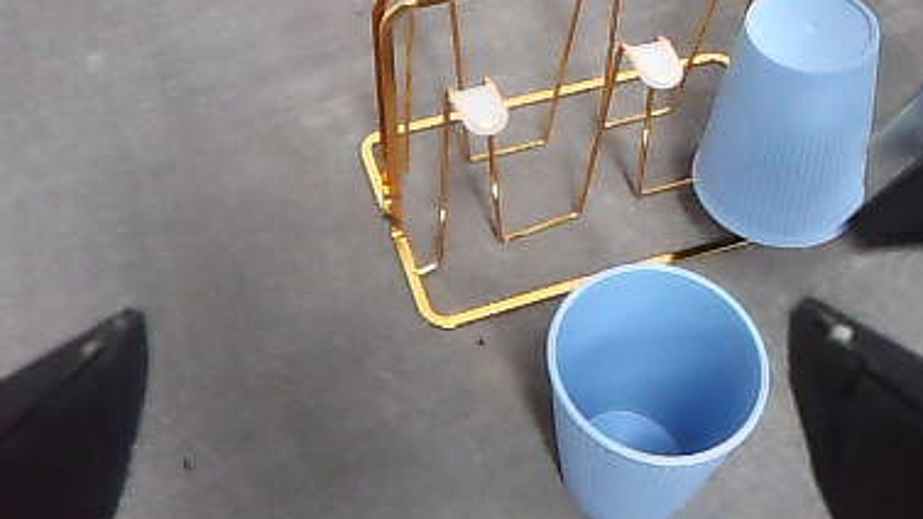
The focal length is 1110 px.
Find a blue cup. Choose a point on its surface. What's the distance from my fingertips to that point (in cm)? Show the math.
Where the fingertips would meet: at (467, 340), depth ≈ 13.3 cm
Blue cup: at (659, 378), depth ≈ 48.2 cm
Ahead = object depth - fingertip depth = 48.2 - 13.3 = 34.9 cm
Right of the fingertips ≈ 8.3 cm
Down from the fingertips ≈ 8.7 cm
Straight-line distance = √(ahead² + right² + down²) = √(34.9² + 8.3² + 8.7²) = 36.9 cm
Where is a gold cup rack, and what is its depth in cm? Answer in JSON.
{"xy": [468, 108], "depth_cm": 45.5}
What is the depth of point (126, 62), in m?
0.660
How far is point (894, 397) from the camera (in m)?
0.106
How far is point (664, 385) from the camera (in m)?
0.485
